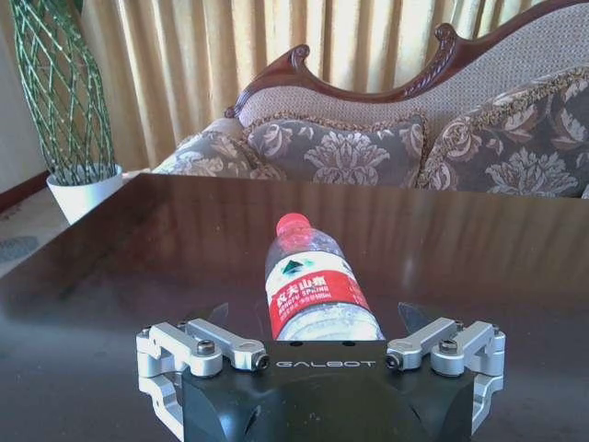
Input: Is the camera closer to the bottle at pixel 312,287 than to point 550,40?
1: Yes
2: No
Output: 1
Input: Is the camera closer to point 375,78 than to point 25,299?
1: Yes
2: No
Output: 2
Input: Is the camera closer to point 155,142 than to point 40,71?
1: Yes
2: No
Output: 2
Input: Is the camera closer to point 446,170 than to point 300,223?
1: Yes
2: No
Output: 2
